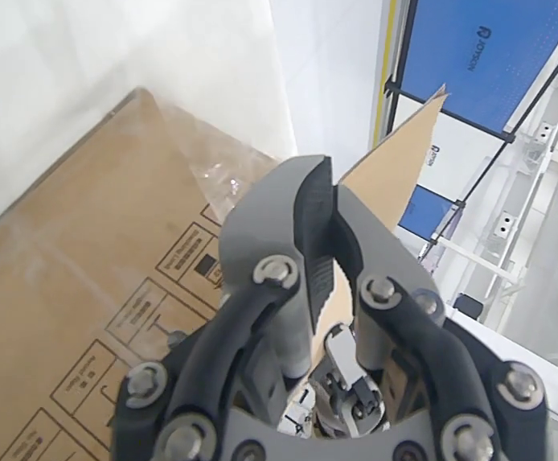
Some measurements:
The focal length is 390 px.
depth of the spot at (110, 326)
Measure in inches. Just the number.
8.9

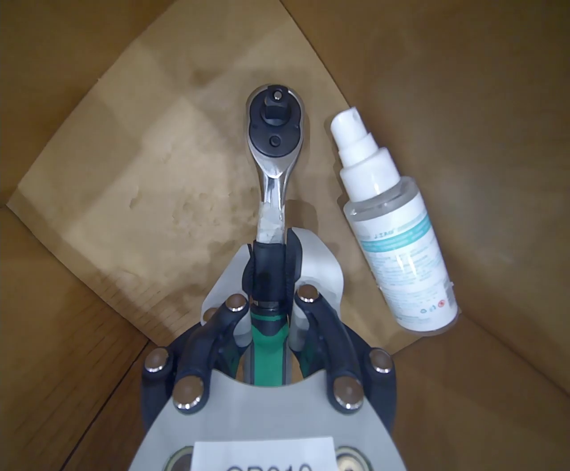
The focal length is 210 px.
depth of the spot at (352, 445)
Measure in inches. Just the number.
1.9

